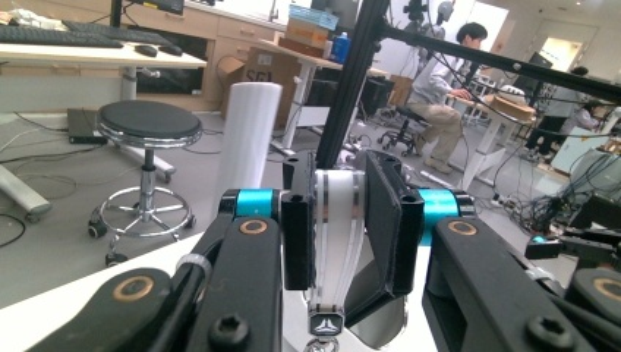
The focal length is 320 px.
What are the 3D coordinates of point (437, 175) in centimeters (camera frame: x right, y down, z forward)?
(117.7, -0.7, 295.5)

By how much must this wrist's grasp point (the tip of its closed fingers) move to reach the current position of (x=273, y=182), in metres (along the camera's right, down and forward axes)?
(-0.243, 0.033, 1.869)

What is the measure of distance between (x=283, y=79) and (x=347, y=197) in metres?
2.545

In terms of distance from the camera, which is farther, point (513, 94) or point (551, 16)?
point (551, 16)

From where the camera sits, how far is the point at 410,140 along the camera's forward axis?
3396 millimetres

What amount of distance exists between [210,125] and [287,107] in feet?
2.064

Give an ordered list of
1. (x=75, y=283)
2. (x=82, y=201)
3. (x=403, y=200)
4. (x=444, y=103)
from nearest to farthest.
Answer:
(x=403, y=200) < (x=75, y=283) < (x=82, y=201) < (x=444, y=103)

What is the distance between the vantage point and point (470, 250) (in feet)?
0.215

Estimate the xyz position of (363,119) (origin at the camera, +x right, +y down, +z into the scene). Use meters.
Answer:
(0.648, -0.687, 3.873)

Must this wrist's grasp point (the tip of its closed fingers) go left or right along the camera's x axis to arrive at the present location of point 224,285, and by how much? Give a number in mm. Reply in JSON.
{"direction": "left", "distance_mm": 25}

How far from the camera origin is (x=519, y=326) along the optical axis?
0.048m

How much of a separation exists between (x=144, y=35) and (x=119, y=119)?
0.750 metres

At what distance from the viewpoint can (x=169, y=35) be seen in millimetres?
2205

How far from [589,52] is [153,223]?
4752 millimetres

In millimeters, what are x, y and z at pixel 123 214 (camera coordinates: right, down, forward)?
(-763, 158, 1290)

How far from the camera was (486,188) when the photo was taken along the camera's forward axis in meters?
2.943

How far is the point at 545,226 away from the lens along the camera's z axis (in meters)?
2.467

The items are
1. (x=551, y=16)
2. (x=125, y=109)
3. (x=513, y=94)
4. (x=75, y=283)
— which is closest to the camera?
(x=75, y=283)

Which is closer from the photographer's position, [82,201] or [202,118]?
[82,201]

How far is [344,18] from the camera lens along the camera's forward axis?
2154 millimetres

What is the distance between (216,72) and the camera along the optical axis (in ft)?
8.522

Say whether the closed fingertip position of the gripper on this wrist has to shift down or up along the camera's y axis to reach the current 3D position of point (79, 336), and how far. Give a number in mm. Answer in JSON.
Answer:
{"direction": "down", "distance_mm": 16}

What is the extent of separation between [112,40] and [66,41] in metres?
0.246

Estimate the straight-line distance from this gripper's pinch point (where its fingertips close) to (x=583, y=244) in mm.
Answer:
402

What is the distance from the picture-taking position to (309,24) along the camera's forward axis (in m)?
2.072

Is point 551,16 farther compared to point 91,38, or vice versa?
point 551,16

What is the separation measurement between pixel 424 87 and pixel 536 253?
2774 millimetres
